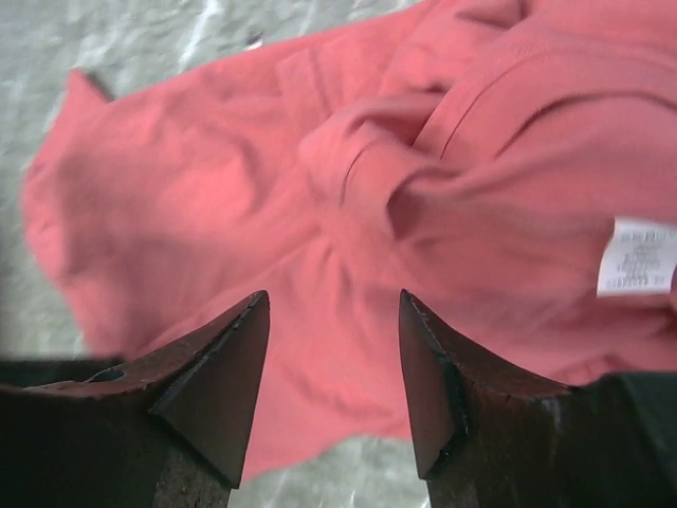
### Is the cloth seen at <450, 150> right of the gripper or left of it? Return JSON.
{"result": "right"}

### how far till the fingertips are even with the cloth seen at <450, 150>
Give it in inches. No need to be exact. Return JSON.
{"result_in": 2}

